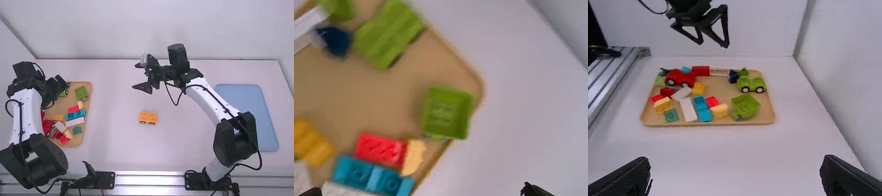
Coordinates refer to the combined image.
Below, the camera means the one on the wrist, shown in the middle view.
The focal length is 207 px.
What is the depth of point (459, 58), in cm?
32.2
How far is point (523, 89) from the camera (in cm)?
36.3
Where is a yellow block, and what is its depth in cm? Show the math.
Position in the image: (307, 142)
Opposite edges: (296, 155), (317, 131)
Size in the image = √((317 − 296)² + (155 − 131)²) = 32 px
Real size ≈ 3.7 cm
Depth = focal length × real size / size in the image = 207 × 3.7 / 32 = 23.9 cm
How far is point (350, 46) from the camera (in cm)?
26.1
